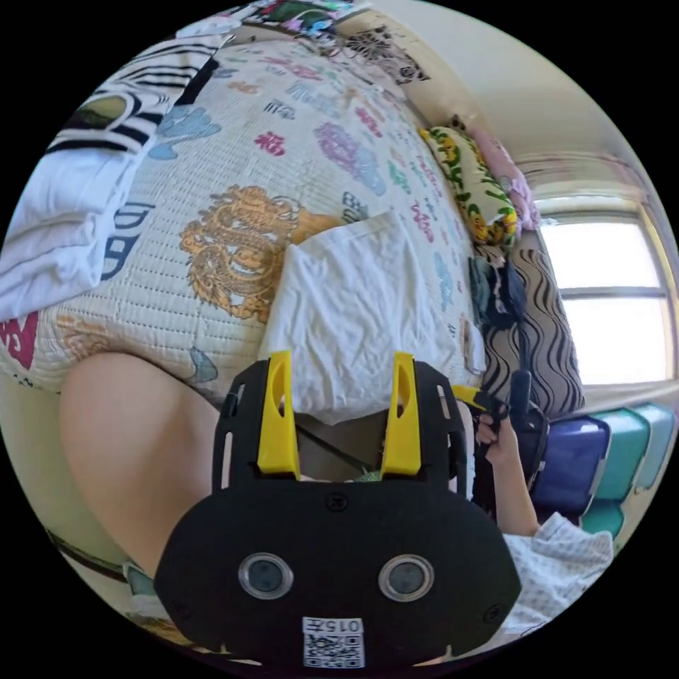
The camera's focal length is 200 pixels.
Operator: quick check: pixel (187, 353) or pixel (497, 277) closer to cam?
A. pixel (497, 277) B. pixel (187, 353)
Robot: B.
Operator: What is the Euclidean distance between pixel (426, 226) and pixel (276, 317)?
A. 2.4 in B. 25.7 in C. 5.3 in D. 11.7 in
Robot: B.
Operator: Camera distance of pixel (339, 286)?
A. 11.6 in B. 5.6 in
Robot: A.
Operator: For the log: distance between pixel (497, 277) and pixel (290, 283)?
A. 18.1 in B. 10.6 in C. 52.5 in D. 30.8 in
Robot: C.
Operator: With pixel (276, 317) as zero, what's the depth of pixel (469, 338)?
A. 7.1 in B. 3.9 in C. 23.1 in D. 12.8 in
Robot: C.
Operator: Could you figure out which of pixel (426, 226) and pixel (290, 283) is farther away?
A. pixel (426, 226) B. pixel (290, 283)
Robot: A.
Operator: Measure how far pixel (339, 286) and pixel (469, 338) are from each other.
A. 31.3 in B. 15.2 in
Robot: A.
